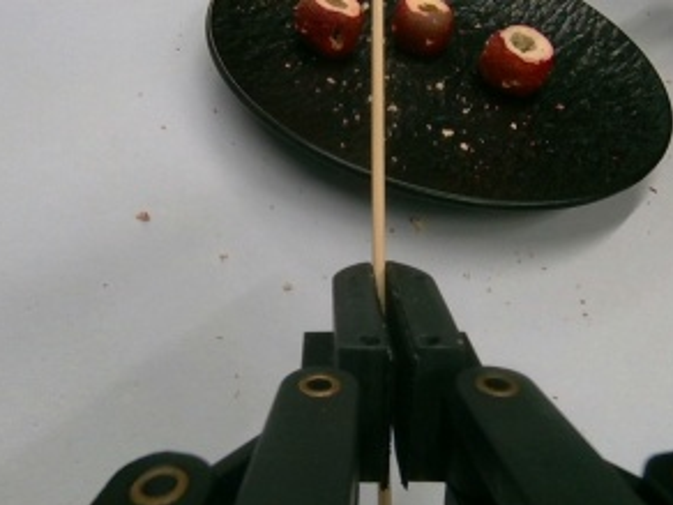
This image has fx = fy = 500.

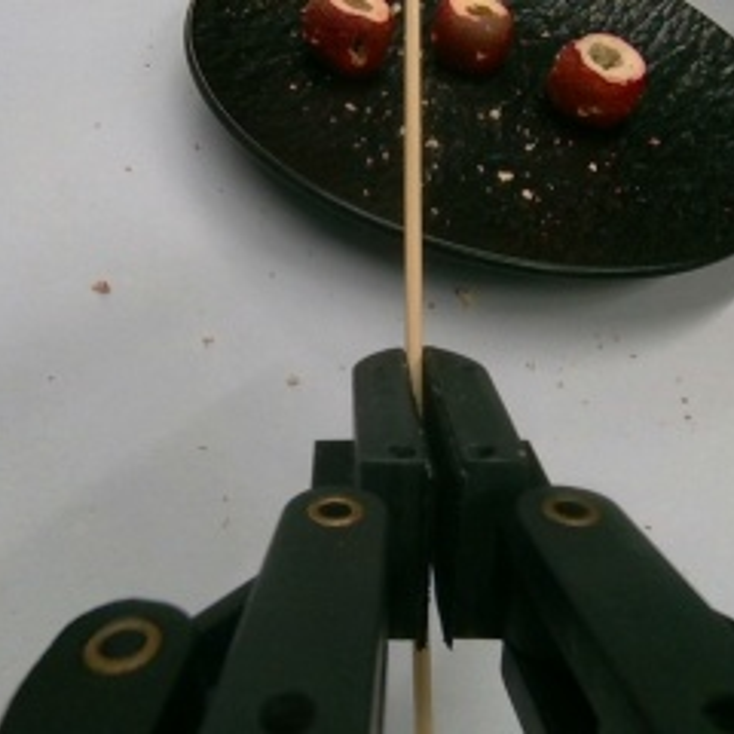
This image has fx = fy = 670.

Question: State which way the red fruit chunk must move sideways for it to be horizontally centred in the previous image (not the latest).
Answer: left

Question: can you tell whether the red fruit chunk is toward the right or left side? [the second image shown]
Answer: right

